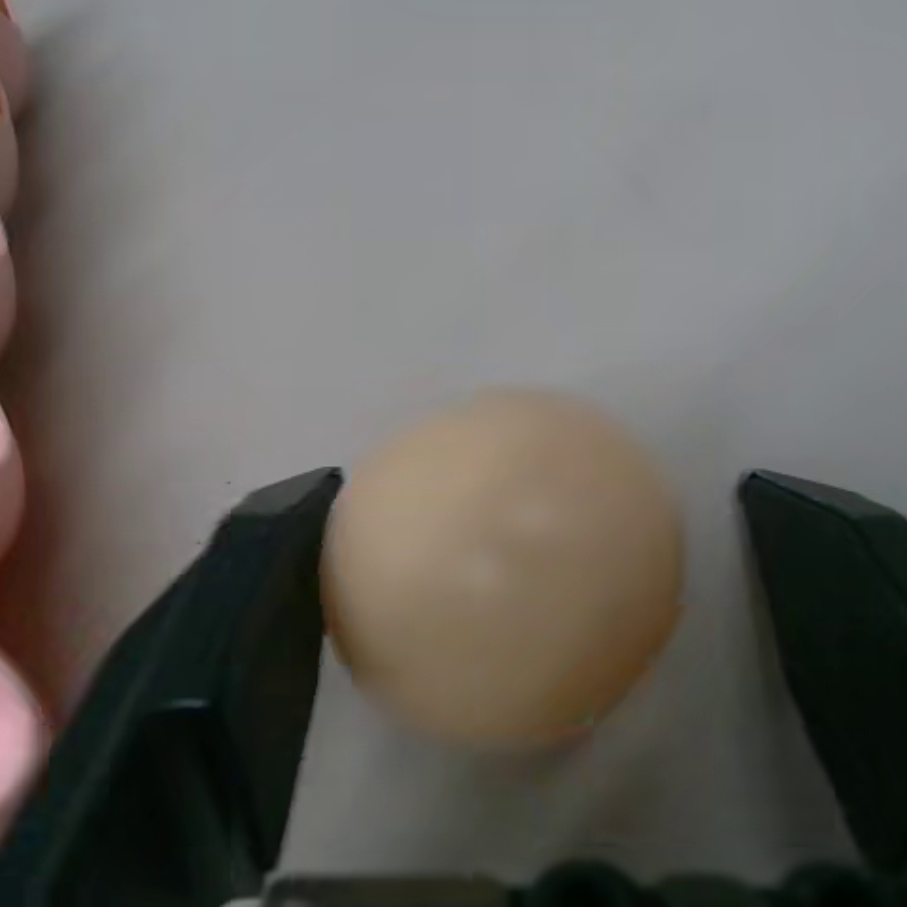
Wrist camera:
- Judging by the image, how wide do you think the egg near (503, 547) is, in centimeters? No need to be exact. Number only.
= 4
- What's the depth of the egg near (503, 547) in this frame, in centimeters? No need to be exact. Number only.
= 8
